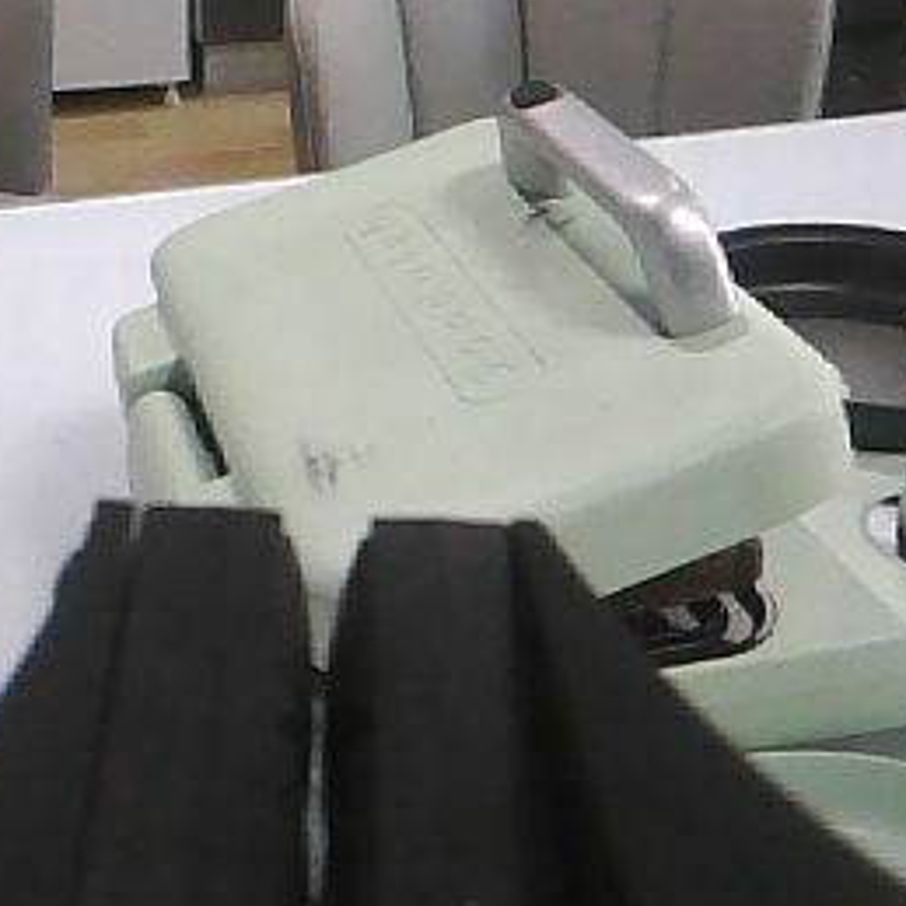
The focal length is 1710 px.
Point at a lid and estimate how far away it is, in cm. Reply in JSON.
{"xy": [414, 330], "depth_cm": 54.3}
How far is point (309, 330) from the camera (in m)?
0.562
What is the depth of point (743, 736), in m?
0.490
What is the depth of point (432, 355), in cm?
52.8
